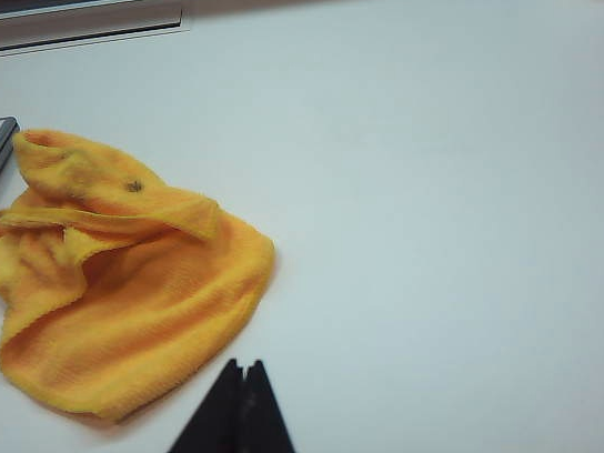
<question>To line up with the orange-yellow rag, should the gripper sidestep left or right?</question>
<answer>left</answer>
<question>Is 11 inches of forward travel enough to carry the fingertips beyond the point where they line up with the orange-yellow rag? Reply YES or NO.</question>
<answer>YES</answer>
